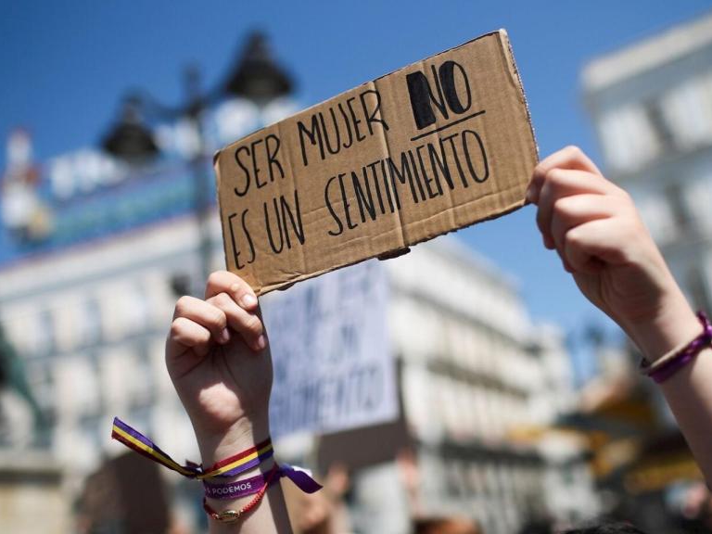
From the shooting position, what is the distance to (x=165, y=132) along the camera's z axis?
149 feet

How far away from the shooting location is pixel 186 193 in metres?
43.7

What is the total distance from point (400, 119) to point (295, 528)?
1838 mm

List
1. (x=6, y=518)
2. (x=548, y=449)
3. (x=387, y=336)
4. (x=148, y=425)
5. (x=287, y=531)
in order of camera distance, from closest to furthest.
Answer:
1. (x=287, y=531)
2. (x=387, y=336)
3. (x=6, y=518)
4. (x=148, y=425)
5. (x=548, y=449)

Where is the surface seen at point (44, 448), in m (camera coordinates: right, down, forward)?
(-2.95, 1.71, 7.75)

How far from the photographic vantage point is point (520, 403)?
194 feet

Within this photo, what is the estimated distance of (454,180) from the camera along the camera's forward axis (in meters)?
1.45

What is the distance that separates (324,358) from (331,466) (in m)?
1.18

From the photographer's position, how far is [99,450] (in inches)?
1635

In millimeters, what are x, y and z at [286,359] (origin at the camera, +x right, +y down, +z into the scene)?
(-431, 569, 5005)

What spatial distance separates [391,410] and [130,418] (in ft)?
129

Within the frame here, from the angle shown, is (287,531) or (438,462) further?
(438,462)

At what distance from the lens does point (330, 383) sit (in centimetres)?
476

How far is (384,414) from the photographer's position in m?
4.46

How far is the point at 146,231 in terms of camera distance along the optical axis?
44374mm

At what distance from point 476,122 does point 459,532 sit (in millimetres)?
2350

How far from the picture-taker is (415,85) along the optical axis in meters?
1.53

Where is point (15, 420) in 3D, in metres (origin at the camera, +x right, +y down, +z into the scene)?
(-3.61, 1.63, 8.70)

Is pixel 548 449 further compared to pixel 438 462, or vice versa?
pixel 548 449

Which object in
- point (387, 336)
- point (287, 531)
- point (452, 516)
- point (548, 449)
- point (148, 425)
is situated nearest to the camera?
point (287, 531)

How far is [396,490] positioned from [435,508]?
236 centimetres

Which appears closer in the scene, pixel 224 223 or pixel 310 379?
pixel 224 223

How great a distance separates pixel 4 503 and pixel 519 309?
194 feet
